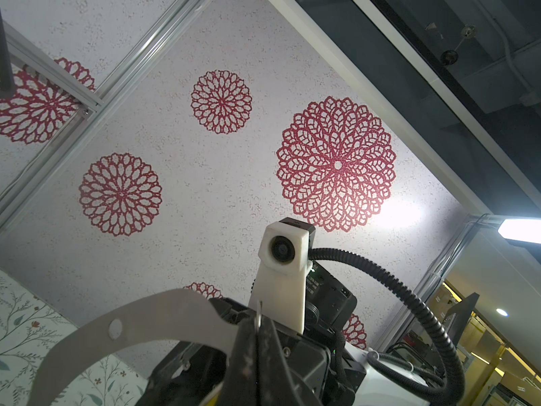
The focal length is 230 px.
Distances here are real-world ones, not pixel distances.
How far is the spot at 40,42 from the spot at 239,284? 0.648 m
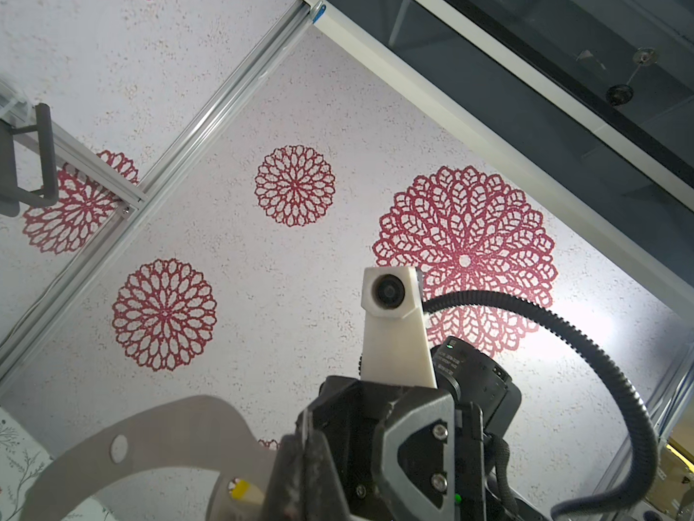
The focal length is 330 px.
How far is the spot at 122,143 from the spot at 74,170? 0.090 m
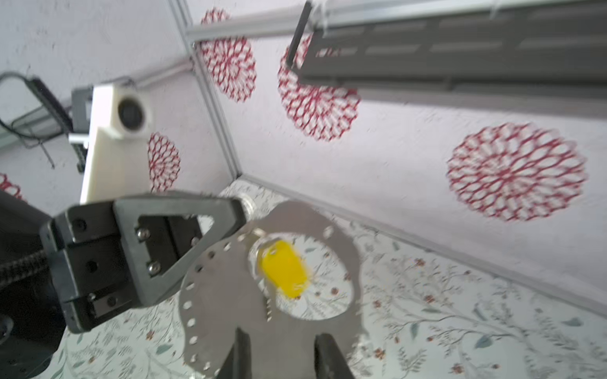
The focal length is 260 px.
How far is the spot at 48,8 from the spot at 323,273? 0.743 m
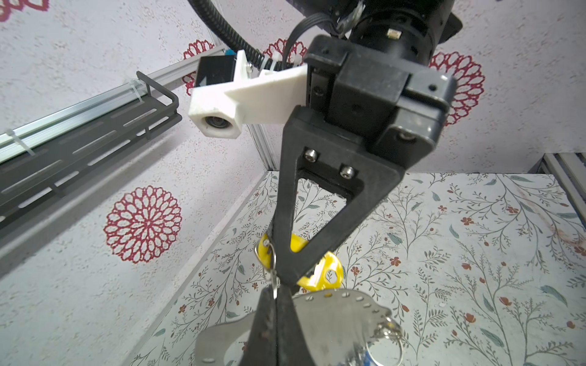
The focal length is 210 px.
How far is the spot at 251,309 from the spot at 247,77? 0.419 m
